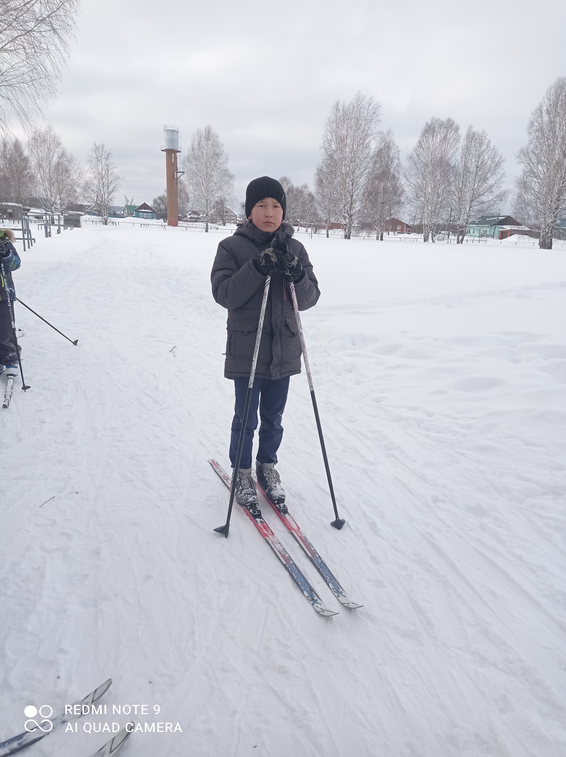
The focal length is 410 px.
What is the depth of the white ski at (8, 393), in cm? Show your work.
Endpoints: (11, 375), (5, 407)
Actual size ≈ 34.4 cm
Size in the image = √((11 - 5)² + (407 - 375)²) = 33 px
Distance from the camera = focal length × actual size / size in the image = 410 × 34.4 / 33 = 427.4 cm
